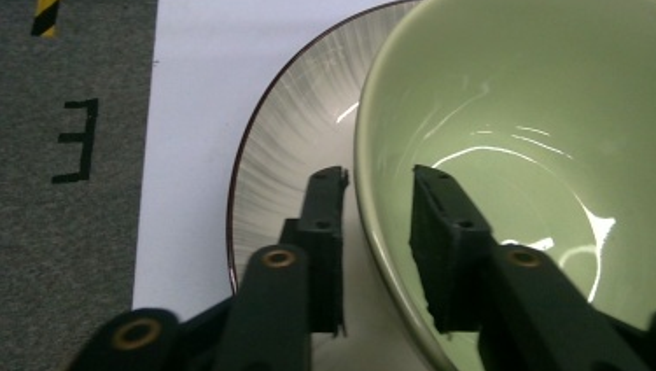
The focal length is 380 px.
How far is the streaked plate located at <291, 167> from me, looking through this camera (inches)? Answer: It's 5.3 in away.
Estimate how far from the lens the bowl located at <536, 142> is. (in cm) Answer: Depth: 12.9 cm.
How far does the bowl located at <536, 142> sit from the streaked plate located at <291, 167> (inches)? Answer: roughly 3.4 in
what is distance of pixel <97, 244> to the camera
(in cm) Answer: Roughly 76.7 cm.
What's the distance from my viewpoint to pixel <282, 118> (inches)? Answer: Pixel <282, 118> sits about 5.2 in away.
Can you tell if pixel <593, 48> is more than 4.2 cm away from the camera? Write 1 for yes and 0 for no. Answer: 1
